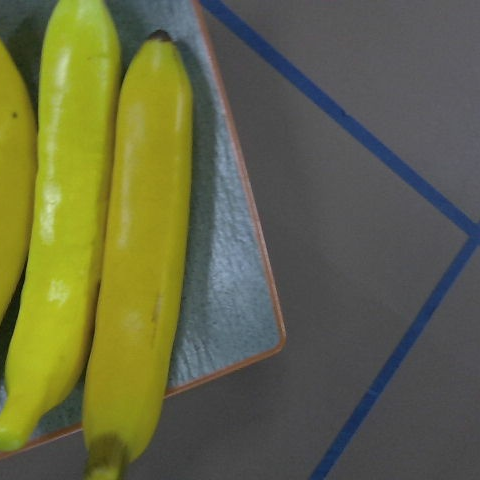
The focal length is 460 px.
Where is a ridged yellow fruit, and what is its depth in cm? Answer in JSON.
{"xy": [146, 234], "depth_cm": 20.8}
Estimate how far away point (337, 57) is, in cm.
30.0
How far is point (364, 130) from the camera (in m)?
0.31
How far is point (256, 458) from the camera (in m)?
0.30
